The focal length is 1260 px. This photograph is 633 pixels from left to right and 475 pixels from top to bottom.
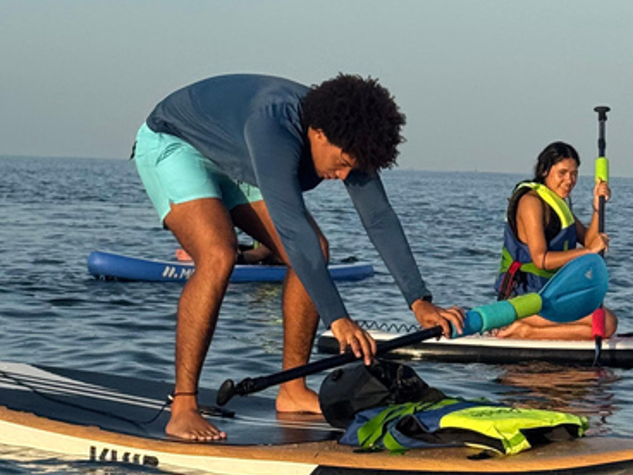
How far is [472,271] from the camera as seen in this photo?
2046 cm

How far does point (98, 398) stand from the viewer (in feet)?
22.9

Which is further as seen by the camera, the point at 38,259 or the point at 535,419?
the point at 38,259

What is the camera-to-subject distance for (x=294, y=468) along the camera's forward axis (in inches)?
226

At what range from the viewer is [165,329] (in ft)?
40.2

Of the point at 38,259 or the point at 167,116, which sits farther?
the point at 38,259

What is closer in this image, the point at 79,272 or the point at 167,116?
the point at 167,116

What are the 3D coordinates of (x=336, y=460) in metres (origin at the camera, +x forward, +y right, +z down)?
(5.69, 0.09, 0.99)

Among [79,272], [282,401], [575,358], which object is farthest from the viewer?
[79,272]

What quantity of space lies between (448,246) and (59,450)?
2109cm

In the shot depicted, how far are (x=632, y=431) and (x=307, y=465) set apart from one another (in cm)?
258

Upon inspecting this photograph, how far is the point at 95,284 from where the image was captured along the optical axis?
16.4m

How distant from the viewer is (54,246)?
2337cm

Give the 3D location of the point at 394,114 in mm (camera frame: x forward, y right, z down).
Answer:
(5492, 342, -538)

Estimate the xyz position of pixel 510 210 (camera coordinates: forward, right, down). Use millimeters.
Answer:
(9717, 1503, -204)

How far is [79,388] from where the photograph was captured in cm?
722

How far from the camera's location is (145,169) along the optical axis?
632cm

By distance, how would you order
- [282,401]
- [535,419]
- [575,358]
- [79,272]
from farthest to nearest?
[79,272]
[575,358]
[282,401]
[535,419]

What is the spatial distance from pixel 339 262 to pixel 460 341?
864 cm

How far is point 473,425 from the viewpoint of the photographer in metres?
5.59

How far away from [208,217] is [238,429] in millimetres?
1072

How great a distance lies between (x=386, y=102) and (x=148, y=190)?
158 cm

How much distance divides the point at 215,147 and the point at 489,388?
372cm
